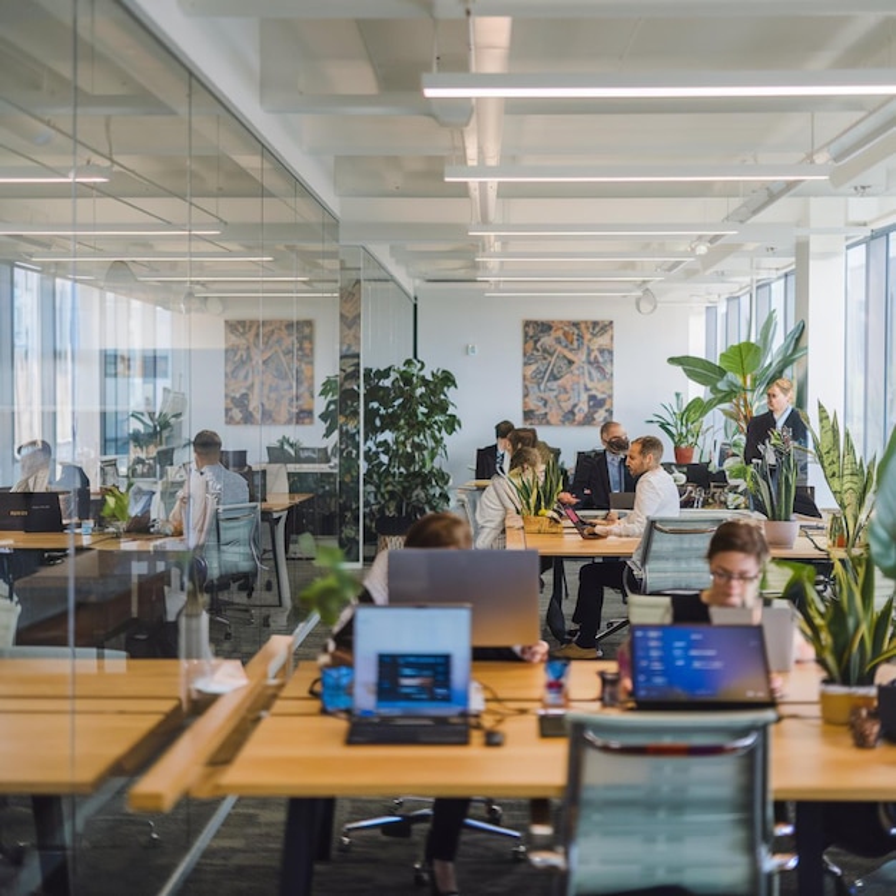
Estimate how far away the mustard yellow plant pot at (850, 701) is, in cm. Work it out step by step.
Opposite edges: (820, 704), (876, 704)
True span ≈ 15.4 cm
Span in the image = 876 - 820 = 56 px
Focal length ≈ 1160 px
Depth = focal length · true span / span in the image = 1160 · 15.4 / 56 = 319.0 cm
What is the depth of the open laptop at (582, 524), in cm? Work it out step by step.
Opposite edges: (564, 512), (597, 536)
True span ≈ 25.5 cm
Span in the image = √((597 - 564)² + (536 - 512)²) = 41 px
Depth = focal length · true span / span in the image = 1160 · 25.5 / 41 = 721.5 cm
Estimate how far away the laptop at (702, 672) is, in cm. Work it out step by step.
Opposite edges: (630, 666), (769, 667)
True span ≈ 37.4 cm
Span in the image = √((769 - 630)² + (667 - 666)²) = 139 px
Depth = focal length · true span / span in the image = 1160 · 37.4 / 139 = 312.1 cm
